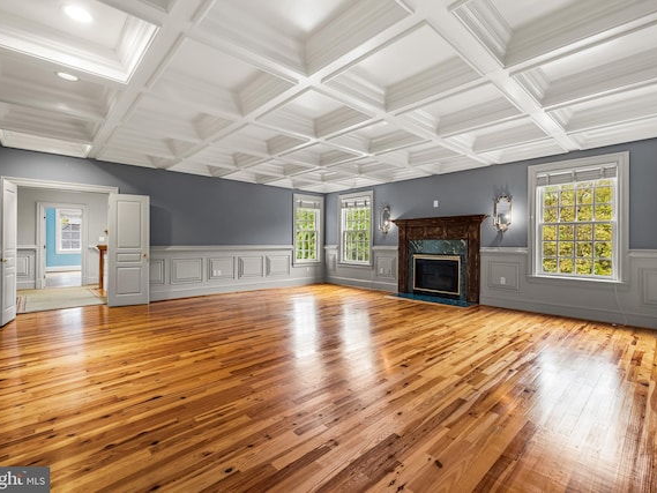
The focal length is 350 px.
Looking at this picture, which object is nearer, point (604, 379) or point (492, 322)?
point (604, 379)

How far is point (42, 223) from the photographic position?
27.8ft

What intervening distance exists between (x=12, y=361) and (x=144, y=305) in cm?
297

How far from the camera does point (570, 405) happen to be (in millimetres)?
2255

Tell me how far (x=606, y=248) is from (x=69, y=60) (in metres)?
6.51

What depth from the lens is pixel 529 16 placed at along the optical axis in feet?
7.75

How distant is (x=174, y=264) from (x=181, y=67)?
4.52 meters

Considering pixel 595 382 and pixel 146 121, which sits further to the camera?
pixel 146 121

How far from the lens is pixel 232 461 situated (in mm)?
1706

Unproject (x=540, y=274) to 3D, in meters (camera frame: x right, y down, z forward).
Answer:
(3.38, 0.44, 5.37)

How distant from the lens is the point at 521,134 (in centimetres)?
449

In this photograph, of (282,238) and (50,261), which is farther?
(50,261)

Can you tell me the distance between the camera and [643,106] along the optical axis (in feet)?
11.6

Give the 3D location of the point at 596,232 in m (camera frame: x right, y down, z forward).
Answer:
(3.90, -0.20, 4.90)

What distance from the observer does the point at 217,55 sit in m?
2.93

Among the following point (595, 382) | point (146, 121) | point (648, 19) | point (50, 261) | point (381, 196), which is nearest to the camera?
point (648, 19)

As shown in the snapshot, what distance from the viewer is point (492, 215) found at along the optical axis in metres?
5.90

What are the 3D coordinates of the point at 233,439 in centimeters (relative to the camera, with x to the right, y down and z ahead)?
(-51, 105, 190)

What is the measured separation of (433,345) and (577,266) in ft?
10.2

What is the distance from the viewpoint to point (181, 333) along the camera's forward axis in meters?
4.20

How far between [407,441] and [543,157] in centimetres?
513

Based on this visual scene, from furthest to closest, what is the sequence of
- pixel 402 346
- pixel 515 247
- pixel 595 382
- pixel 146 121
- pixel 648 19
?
pixel 515 247 → pixel 146 121 → pixel 402 346 → pixel 595 382 → pixel 648 19

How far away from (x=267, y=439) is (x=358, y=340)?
2.01 meters
